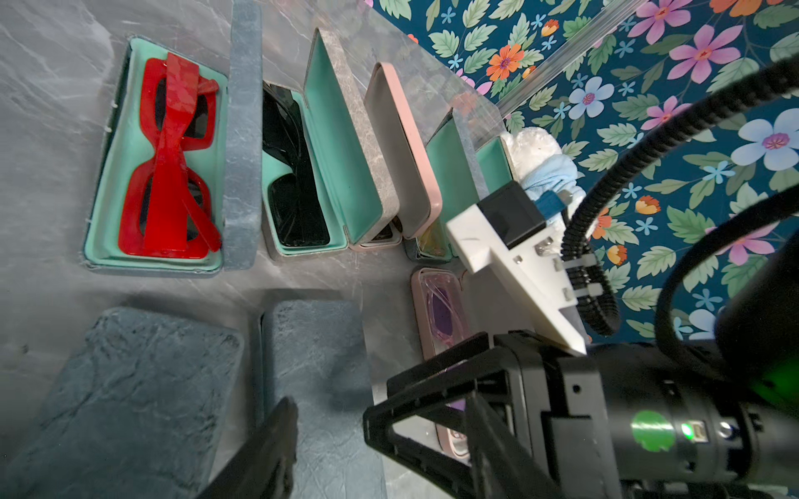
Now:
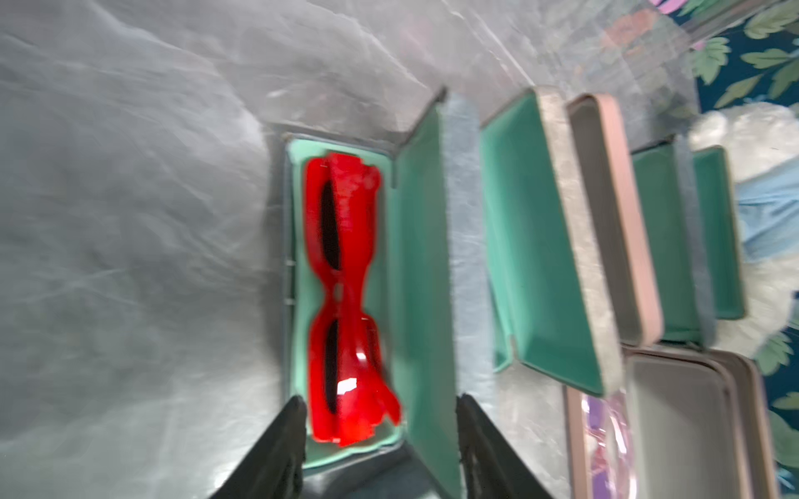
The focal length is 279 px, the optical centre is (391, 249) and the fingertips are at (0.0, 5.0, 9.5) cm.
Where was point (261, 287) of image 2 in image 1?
[86, 133]
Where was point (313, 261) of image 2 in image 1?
[145, 128]
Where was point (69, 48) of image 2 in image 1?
out of view
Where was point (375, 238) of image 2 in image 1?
[212, 129]
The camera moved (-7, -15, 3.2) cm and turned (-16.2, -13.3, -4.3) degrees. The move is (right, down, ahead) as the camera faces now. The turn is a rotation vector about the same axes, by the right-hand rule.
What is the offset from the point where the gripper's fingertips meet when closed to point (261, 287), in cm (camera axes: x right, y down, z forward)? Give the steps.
Same point in image 1: (86, 133)
Lens distortion: small
Without the rotation = (86, 133) rotated by (16.2, 13.3, 4.3) degrees = (177, 42)
Disparity in y = 42 − 287 = -245 px
Pixels from centre = 42 − 249 = -207 px
Depth = (focal length × move down − pixels from centre × move ahead) ÷ disparity = (279 × (-15) − (-207) × 3.2) ÷ (-245) = (-4185 − (-662.4)) ÷ (-245) = -3522.6 ÷ (-245) = 14.4 cm
Right of the camera = (x − centre x) × depth ÷ focal length = (261 − 391) × 14.4 ÷ 279 = -6.7 cm
Down from the camera = (y − centre y) × depth ÷ focal length = (287 − 249) × 14.4 ÷ 279 = 2.0 cm
Offset = (right, down, depth) − fingertips = (-6.7, 2.0, 14.4) − (0.0, 5.0, 9.5) = (-6.7, -3.0, 4.9) cm
Between the fingers? no
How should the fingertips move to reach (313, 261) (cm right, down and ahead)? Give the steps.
Same point in image 1: (145, 128)
Lens distortion: small
Without the rotation = (145, 128) rotated by (16.2, 13.3, 4.3) degrees = (224, 33)
Disparity in y = 33 − 261 = -228 px
Pixels from centre = 33 − 249 = -216 px
Depth = (focal length × move down − pixels from centre × move ahead) ÷ disparity = (279 × (-15) − (-216) × 3.2) ÷ (-228) = (-4185 − (-691.2)) ÷ (-228) = -3493.8 ÷ (-228) = 15.3 cm
Right of the camera = (x − centre x) × depth ÷ focal length = (313 − 391) × 15.3 ÷ 279 = -4.3 cm
Down from the camera = (y − centre y) × depth ÷ focal length = (261 − 249) × 15.3 ÷ 279 = 0.7 cm
Offset = (right, down, depth) − fingertips = (-4.3, 0.7, 15.3) − (0.0, 5.0, 9.5) = (-4.3, -4.3, 5.8) cm
Between the fingers? no
